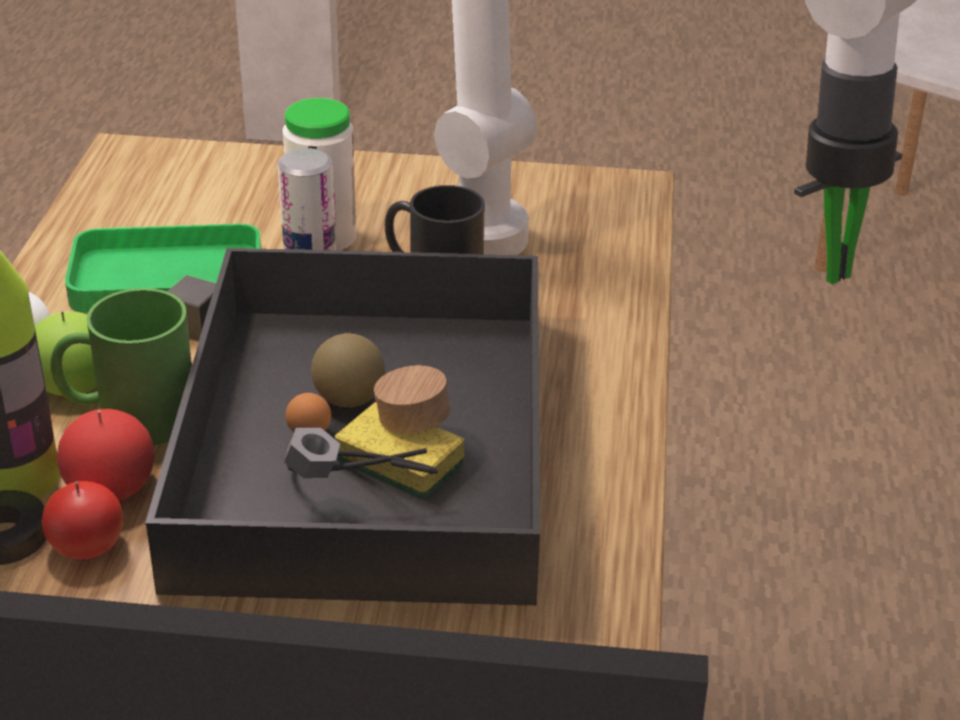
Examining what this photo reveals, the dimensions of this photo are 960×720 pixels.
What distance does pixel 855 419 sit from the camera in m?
2.775

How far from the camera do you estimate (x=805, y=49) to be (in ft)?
13.153

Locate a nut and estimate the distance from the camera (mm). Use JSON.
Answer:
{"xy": [311, 453], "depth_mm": 1308}

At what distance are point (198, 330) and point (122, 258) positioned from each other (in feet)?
0.582

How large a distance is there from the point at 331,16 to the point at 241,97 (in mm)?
441

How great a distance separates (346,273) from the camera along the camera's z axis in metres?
1.556

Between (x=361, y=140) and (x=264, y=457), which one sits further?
(x=361, y=140)

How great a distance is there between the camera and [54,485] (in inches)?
54.00

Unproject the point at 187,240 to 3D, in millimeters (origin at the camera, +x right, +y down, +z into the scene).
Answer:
(-306, -125, 1683)

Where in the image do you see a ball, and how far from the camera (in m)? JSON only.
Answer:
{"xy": [308, 412], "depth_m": 1.401}

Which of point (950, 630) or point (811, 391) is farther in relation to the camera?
point (811, 391)

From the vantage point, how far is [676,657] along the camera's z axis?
86.7cm

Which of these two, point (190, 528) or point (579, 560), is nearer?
point (190, 528)

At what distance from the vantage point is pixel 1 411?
50.97 inches

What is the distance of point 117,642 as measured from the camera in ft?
2.905

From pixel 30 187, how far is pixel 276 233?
183.8 cm

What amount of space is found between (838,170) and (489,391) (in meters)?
0.375

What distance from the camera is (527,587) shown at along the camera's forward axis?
1252 mm

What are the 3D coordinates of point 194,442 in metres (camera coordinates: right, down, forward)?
(-0.245, 0.071, 1.383)
